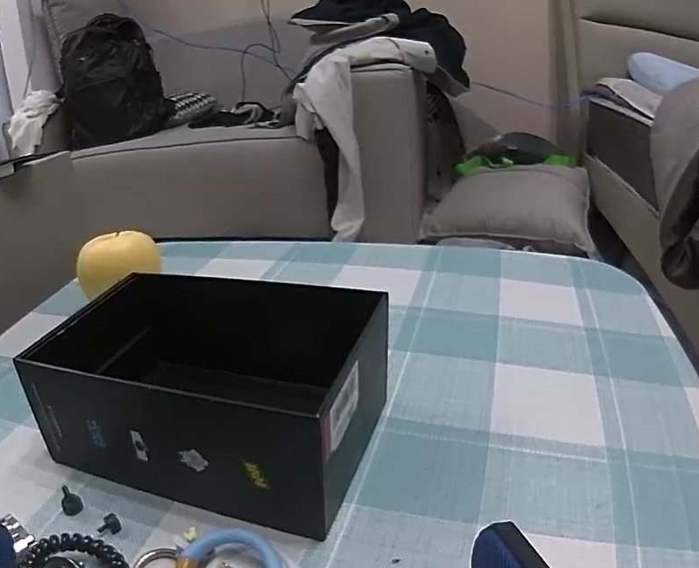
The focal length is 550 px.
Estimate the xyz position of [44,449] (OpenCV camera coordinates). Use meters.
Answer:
(-0.185, 0.099, 0.283)

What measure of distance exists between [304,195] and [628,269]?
0.88 metres

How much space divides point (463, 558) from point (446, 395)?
12.6 cm

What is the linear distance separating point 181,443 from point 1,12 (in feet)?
7.05

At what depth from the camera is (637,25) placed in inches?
61.51

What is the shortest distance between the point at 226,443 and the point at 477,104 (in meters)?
1.92

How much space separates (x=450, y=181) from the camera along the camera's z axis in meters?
1.75

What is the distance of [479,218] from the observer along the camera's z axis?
1.46m

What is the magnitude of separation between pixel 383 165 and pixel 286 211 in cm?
29.7

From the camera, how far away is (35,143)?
152.2 centimetres

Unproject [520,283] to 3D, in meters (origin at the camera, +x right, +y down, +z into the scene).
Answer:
(0.158, -0.004, 0.485)

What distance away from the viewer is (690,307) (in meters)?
0.82

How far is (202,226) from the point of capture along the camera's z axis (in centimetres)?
157.3

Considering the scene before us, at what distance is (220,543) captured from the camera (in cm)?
21.1

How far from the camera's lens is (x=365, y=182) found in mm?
1407

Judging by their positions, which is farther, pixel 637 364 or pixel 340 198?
pixel 340 198

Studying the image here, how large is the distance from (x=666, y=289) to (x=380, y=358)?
0.90 metres

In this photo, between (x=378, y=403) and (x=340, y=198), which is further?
(x=340, y=198)

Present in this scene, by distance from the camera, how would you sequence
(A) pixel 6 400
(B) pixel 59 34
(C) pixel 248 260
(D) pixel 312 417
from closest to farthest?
(D) pixel 312 417
(A) pixel 6 400
(C) pixel 248 260
(B) pixel 59 34

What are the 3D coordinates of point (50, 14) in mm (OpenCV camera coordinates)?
(-1054, -1079, 1665)

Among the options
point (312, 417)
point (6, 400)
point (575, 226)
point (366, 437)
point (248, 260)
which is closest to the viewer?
point (312, 417)

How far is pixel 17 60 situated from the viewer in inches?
65.83

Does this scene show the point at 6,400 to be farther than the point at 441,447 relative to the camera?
Yes
